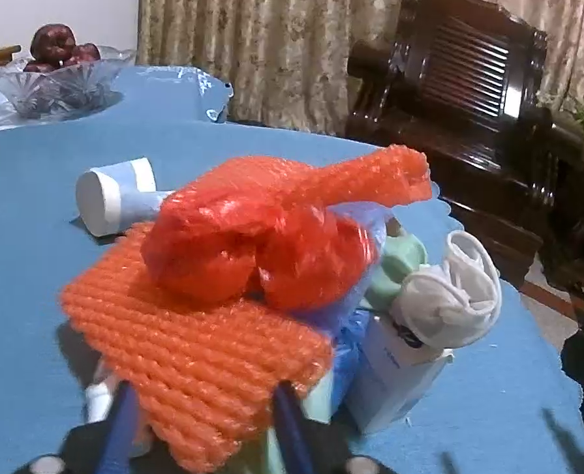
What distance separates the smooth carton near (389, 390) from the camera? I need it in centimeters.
16.5 centimeters.
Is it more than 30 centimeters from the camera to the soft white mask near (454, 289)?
No.
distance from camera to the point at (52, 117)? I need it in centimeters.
52.9 centimeters.
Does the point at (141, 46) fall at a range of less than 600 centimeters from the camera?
Yes.
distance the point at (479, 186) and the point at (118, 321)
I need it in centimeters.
130.9 centimeters.
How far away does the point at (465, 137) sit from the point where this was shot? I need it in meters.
1.586 meters.
